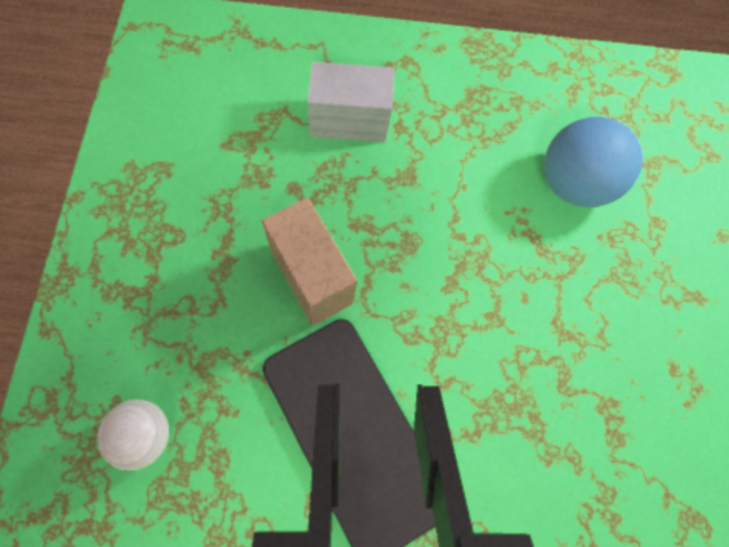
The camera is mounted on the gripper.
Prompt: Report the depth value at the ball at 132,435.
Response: 0.324 meters

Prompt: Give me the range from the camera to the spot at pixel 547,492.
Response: 0.372 meters

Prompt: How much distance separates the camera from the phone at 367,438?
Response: 0.365 meters

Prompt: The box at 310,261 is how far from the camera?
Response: 0.340 meters

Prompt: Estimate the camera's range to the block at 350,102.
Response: 0.393 meters

